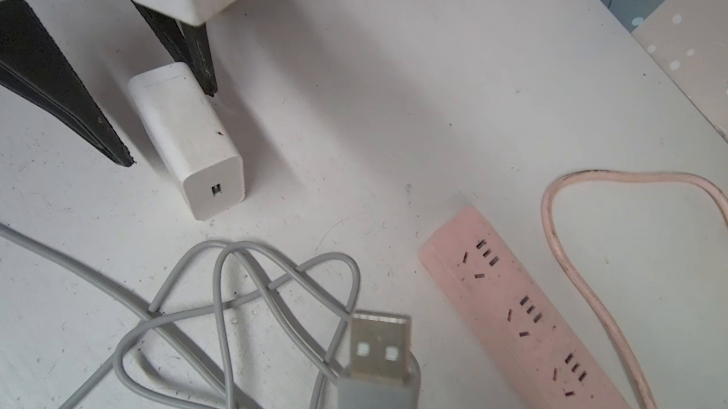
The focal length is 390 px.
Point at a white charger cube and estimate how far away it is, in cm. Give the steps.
Position in the image: (200, 155)
Edge pixels: (158, 154), (220, 121)
Size in the image = √((220 - 158)² + (154 - 121)²) = 70 px
Actual size ≈ 3.3 cm
Distance = focal length × actual size / size in the image = 390 × 3.3 / 70 = 18.4 cm
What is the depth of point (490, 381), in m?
0.253
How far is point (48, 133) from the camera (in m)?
0.222
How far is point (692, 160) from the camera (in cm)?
36.9
